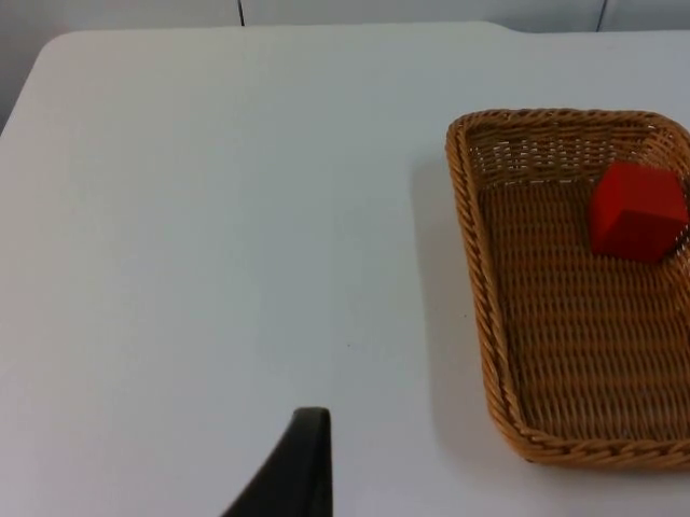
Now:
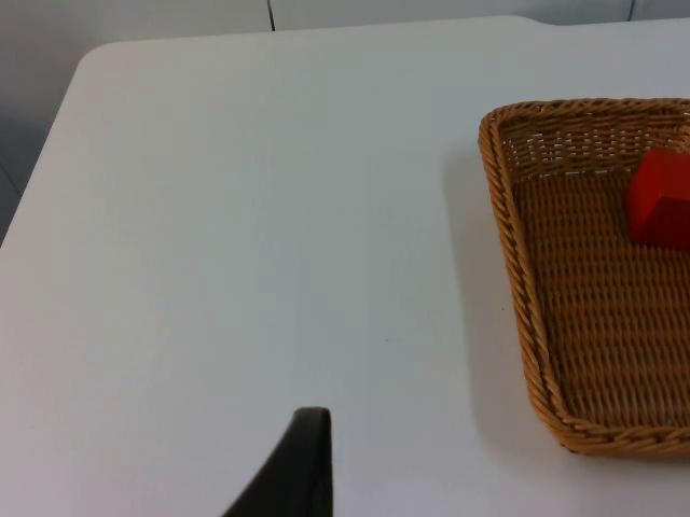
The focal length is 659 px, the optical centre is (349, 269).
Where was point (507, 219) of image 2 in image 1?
[471, 227]
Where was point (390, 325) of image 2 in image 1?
[352, 331]
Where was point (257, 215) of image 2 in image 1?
[220, 215]
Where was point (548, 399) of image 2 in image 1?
[506, 409]
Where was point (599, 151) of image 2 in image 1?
[564, 161]
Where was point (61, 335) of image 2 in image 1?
[12, 333]
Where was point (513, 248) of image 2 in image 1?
[477, 256]
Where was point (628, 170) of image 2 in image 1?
[591, 181]
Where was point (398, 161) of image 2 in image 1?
[365, 163]
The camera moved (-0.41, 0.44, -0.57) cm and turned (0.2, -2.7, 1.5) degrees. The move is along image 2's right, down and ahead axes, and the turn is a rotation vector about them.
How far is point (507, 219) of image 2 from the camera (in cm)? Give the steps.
In image 1: (471, 227)
Lens distortion: small
With the camera's turn undone = (471, 227) rotated by (-0.2, 2.7, -1.5) degrees = (502, 225)
Disparity in y = 225 - 219 = 6 px, too small to triangulate
Estimated depth ≈ 44.6 cm
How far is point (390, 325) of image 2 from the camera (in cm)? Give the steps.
In image 1: (352, 331)
Lens distortion: small
With the camera's turn undone = (352, 331) rotated by (-0.2, 2.7, -1.5) degrees = (385, 333)
Disparity in y = 333 - 325 = 8 px, too small to triangulate
Estimated depth ≈ 47.3 cm
